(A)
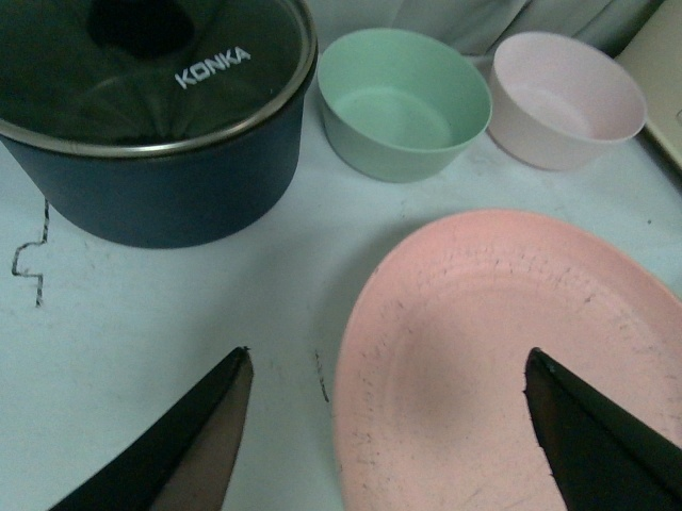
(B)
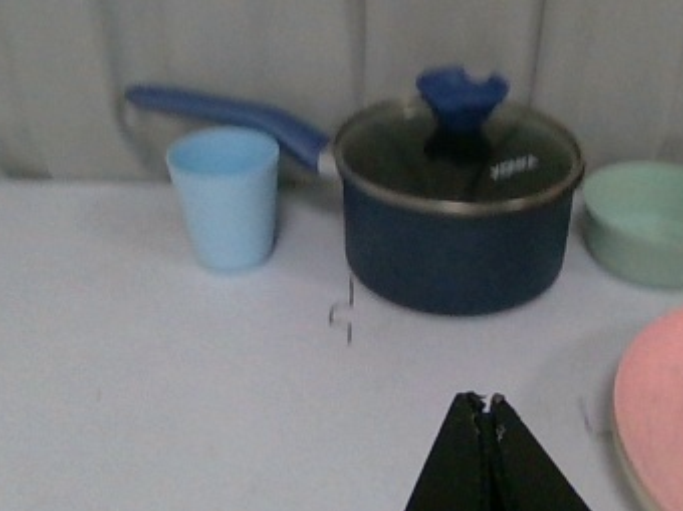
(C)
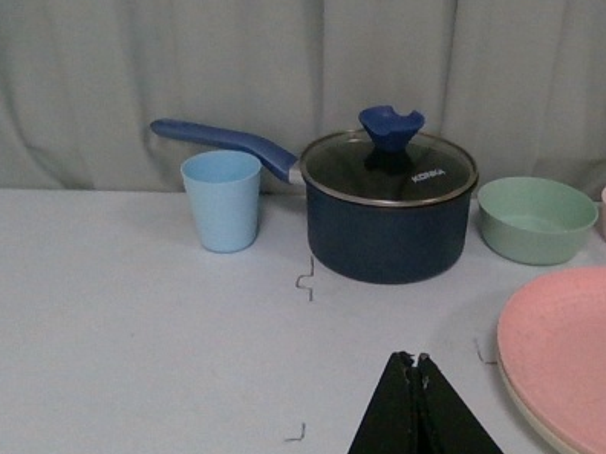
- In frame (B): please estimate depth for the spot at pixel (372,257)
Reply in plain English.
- The spot at pixel (372,257) sits about 53.4 centimeters away.
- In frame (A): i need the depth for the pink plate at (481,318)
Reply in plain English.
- 24.4 centimeters or so.
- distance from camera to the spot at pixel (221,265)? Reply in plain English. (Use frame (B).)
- Around 57.7 centimeters.
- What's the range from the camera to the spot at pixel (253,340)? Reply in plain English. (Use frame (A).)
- Its depth is about 22.5 centimeters.
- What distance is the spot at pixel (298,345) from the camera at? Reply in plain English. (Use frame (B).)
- I'd say 51.5 centimeters.
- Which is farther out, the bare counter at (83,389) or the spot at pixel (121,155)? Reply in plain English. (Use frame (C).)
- My answer is the spot at pixel (121,155).
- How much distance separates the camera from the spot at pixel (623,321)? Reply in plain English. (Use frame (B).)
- Its depth is about 52.5 centimeters.
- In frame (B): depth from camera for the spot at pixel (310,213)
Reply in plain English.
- Roughly 64.9 centimeters from the viewpoint.
